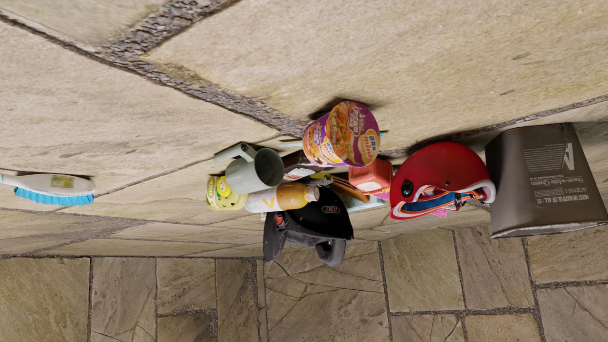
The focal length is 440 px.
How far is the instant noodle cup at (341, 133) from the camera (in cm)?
73.8
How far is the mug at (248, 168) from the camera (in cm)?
91.5
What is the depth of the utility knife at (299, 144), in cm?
86.8
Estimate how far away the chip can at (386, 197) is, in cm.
111.4
